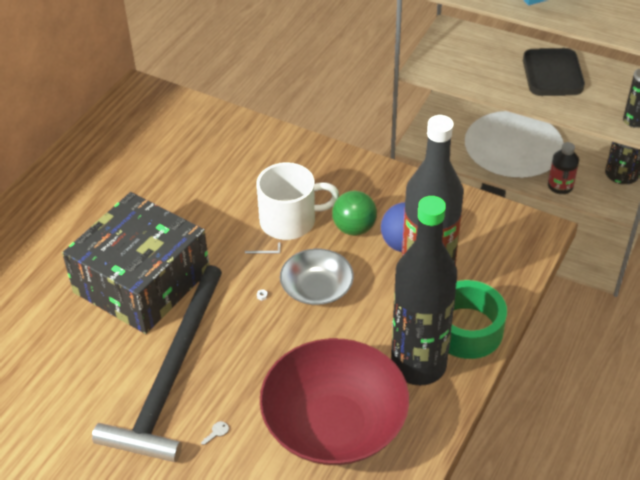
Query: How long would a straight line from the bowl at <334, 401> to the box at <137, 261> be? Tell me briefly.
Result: Somewhere around 0.33 metres.
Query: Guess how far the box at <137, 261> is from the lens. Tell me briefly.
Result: I'd say 1.48 metres.
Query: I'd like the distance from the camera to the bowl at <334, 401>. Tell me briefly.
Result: Its depth is about 1.42 metres.
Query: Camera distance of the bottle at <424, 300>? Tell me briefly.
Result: The bottle at <424, 300> sits about 1.31 metres away.
